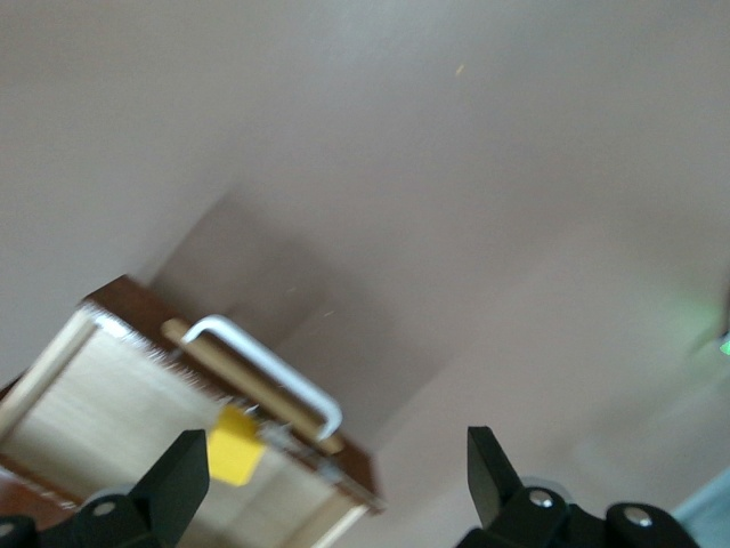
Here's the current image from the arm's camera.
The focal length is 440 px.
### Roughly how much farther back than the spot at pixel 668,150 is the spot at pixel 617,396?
4.1 inches

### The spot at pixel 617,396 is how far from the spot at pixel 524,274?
9.5 inches

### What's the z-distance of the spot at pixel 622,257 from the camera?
21.6 inches

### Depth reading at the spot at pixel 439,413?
23.8 inches

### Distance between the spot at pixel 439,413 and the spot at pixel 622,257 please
12.2 inches

